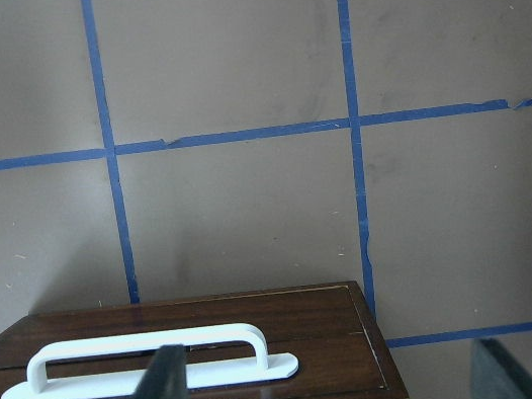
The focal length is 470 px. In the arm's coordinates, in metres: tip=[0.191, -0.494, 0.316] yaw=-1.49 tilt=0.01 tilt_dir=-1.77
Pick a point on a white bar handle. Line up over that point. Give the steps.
White bar handle: pixel (238, 331)
Spot straight below the gripper: (301, 207)
Error right in the picture: about -0.048 m
Error up in the picture: about -0.060 m
Picture right, in the arm's axes = (cos(yaw), sin(yaw)) = (cos(-1.49), sin(-1.49)) = (0.081, -0.997)
Picture up, in the arm's axes = (-sin(yaw), cos(yaw)) = (0.997, 0.081)
Move = error right * picture right + error up * picture up = -0.048 * (0.081, -0.997) + (-0.060) * (0.997, 0.081) = (-0.064, 0.043) m
Goal = tip + move = (0.191, -0.494) + (-0.064, 0.043) = (0.127, -0.451) m
Length of the move = sqrt((-0.064)^2 + 0.043^2) = 0.077 m
Lined up before the move (within 0.02 m)? 0.077 >= 0.02, so no
